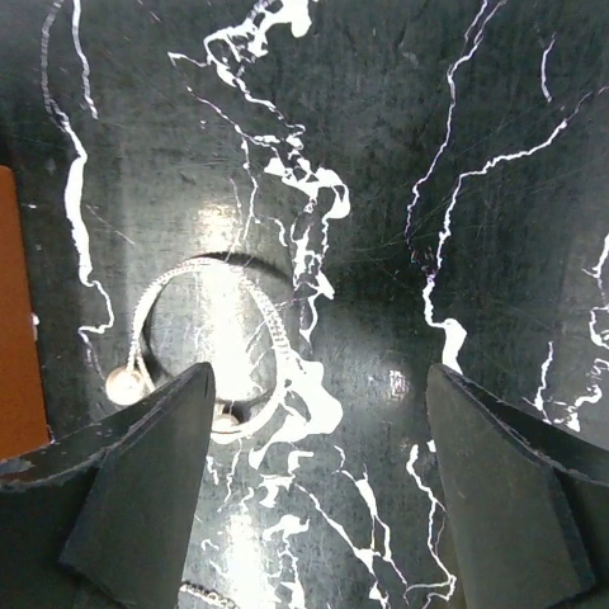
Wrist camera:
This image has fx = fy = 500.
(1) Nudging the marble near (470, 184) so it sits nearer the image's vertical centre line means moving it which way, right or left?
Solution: left
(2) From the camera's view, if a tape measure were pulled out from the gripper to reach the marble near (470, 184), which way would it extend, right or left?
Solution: right
